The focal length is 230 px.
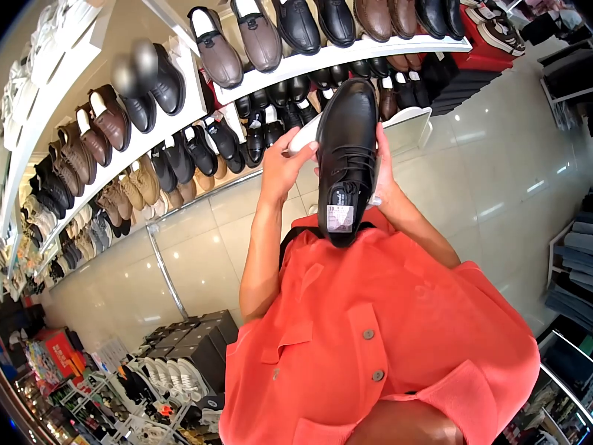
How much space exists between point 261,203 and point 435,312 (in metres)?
0.293

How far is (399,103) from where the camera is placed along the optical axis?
0.997 meters

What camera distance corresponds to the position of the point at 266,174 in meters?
0.365

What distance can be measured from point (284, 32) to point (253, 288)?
2.073 feet

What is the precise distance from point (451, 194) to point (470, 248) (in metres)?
0.400

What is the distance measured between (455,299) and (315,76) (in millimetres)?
1031

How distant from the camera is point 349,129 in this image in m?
0.330

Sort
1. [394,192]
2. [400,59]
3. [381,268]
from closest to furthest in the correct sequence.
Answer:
[381,268] < [394,192] < [400,59]

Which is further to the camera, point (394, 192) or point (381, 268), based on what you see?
point (394, 192)

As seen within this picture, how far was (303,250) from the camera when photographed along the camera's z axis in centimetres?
41.9

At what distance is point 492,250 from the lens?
1228 mm

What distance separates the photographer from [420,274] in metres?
0.265

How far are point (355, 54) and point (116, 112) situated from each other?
0.775 metres

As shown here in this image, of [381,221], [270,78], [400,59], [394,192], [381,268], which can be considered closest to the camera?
[381,268]

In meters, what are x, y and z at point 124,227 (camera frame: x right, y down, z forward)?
(-1.210, 0.026, 1.258)

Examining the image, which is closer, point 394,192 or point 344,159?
point 344,159

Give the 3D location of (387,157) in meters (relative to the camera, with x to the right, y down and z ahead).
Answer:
(0.149, -0.108, 0.342)

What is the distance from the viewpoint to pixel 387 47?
19.73 inches

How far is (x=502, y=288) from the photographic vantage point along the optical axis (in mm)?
1207

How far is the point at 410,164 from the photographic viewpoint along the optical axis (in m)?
1.298

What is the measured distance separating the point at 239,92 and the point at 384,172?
0.454 meters

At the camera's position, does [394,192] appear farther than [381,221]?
No

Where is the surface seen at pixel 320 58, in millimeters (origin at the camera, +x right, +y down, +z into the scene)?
(63, -460, 513)
